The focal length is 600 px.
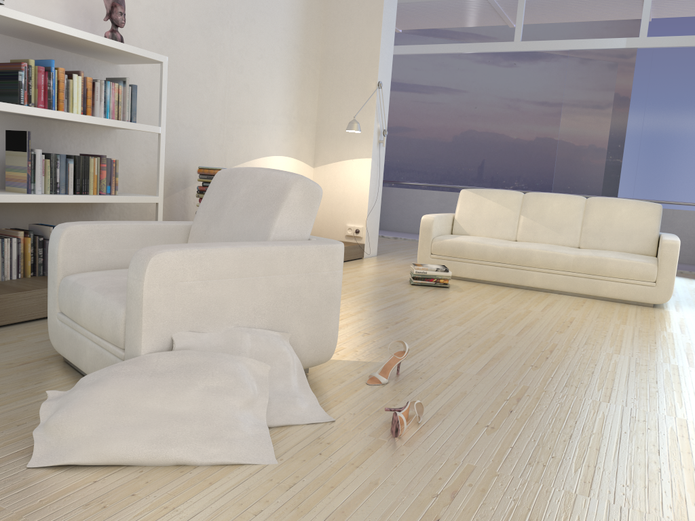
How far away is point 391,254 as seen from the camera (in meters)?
7.22

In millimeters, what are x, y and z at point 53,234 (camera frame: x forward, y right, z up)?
(2486, -1212, 108)

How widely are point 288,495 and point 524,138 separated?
43.5 ft

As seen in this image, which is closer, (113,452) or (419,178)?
(113,452)

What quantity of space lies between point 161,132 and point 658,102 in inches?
247

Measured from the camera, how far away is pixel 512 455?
6.32 ft

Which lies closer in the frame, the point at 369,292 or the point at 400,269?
the point at 369,292

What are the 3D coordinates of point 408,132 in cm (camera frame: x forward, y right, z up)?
(1307, 133, 278)

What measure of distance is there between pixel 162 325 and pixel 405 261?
484 cm

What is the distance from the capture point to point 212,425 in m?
1.76

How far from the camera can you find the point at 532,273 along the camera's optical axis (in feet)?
17.2

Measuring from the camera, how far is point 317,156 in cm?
675

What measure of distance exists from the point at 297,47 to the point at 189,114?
1814 mm

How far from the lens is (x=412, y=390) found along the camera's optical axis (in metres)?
2.47

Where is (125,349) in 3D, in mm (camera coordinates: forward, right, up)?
(1981, -729, -292)

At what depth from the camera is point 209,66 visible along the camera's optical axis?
504 centimetres

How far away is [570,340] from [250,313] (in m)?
2.16

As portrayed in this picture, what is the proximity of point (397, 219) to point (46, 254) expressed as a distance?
24.3 feet

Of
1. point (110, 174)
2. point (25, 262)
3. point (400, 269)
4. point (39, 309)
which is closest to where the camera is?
point (39, 309)

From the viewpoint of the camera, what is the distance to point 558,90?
45.1ft

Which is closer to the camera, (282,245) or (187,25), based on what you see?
(282,245)

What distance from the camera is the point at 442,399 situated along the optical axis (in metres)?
2.39

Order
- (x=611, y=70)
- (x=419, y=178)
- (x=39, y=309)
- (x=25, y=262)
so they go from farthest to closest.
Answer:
(x=419, y=178) > (x=611, y=70) > (x=25, y=262) > (x=39, y=309)
